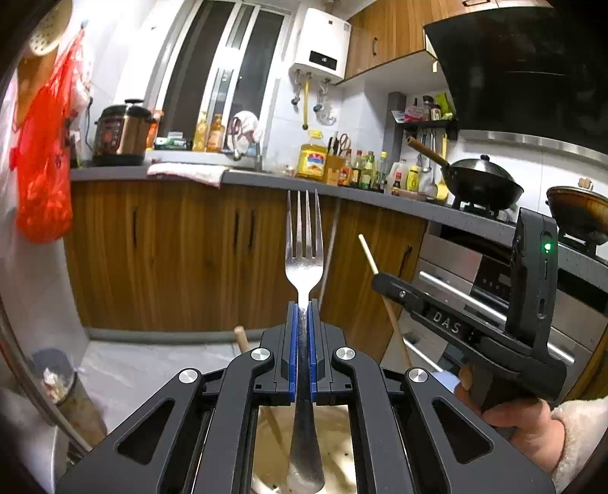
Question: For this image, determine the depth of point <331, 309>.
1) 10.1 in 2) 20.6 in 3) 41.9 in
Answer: 3) 41.9 in

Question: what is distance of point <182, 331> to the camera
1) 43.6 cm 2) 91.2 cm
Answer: 2) 91.2 cm

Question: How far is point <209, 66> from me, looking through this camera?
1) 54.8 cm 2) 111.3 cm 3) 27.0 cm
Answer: 2) 111.3 cm

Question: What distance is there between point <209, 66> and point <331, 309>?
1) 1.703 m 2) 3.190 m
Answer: 1) 1.703 m

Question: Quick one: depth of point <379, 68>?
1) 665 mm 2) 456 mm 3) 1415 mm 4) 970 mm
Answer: 4) 970 mm

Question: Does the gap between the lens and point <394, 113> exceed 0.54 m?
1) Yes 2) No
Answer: 1) Yes

